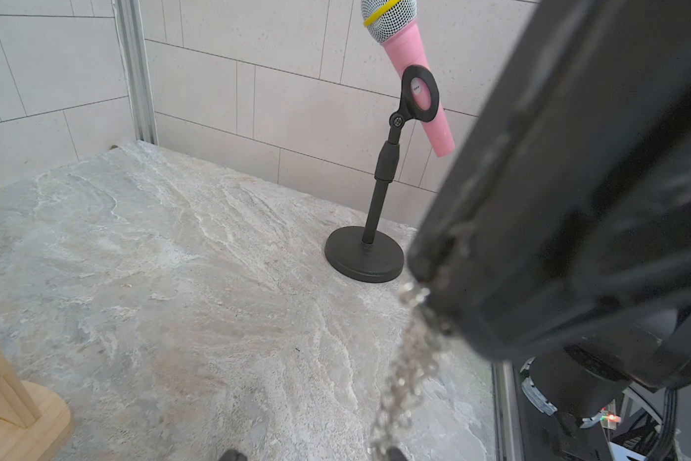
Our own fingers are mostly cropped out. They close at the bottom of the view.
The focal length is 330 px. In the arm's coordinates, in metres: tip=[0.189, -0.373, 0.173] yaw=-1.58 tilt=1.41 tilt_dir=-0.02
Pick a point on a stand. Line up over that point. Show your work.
Stand: pixel (363, 252)
Where the gripper would land: below the image
Gap right in the image ≈ 0.081 m
Gap up in the image ≈ 0.336 m
Image right, in the arm's axes = (cos(yaw), sin(yaw)) = (cos(-1.58), sin(-1.58)) = (-0.009, -1.000)
Image up, in the arm's axes = (-sin(yaw), cos(yaw)) = (1.000, -0.009)
Move = gap right × image right + gap up × image up = 0.081 × (-0.009, -1.000) + 0.336 × (1.000, -0.009) = (0.335, -0.084) m
New position = tip + move = (0.189, -0.373) + (0.335, -0.084) = (0.524, -0.457) m
Distance to move = √(0.335² + (-0.084)²) = 0.345 m
Lined up to begin with (within 0.02 m)? 0.345 ≥ 0.02, so no
